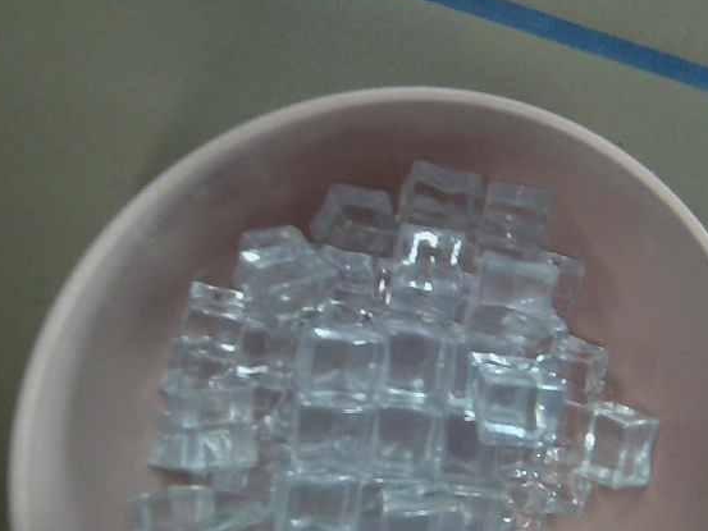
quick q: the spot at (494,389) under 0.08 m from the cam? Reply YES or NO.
NO
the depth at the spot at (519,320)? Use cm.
Roughly 19.4 cm
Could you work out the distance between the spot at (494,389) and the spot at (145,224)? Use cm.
Roughly 11.4 cm
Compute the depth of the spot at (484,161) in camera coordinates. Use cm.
Roughly 18.2 cm
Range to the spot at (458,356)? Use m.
Roughly 0.192 m
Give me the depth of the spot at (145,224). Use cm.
Roughly 14.7 cm
